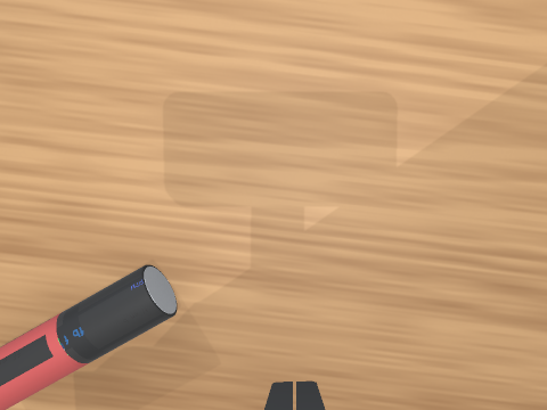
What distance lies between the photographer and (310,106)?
144 mm

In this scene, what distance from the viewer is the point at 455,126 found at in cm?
14.2

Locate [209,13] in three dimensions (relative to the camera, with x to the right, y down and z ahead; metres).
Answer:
(-0.020, -0.061, 0.144)

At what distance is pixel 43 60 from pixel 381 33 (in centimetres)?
10.8

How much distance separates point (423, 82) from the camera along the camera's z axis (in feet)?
0.463

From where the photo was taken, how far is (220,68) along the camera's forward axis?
146 millimetres

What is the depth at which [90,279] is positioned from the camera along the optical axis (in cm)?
15.5

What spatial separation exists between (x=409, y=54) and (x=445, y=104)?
0.020 metres

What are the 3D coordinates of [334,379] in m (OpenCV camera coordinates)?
(0.021, 0.059, 0.152)

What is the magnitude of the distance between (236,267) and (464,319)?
0.078m

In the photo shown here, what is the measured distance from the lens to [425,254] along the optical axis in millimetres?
146

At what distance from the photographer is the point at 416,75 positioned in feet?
0.463

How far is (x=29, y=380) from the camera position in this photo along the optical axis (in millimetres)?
140

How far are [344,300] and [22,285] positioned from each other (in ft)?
0.355

